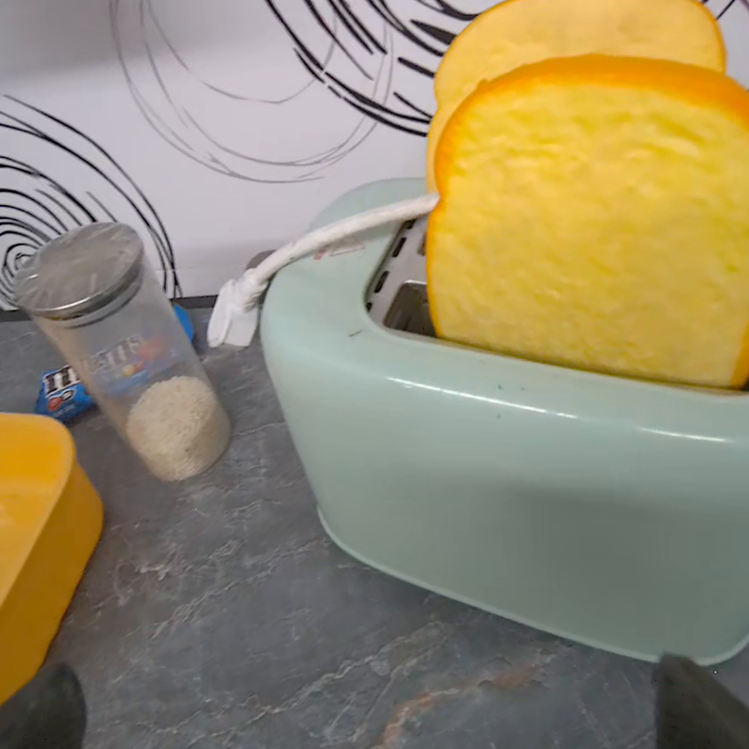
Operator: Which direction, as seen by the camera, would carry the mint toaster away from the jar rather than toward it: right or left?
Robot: Right
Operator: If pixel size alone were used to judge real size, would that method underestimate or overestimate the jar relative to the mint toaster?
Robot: Underestimate
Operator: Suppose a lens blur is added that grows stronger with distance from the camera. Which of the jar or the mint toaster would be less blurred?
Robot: The mint toaster
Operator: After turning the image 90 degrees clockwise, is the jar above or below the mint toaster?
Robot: Above
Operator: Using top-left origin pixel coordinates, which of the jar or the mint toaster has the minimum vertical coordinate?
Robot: The jar
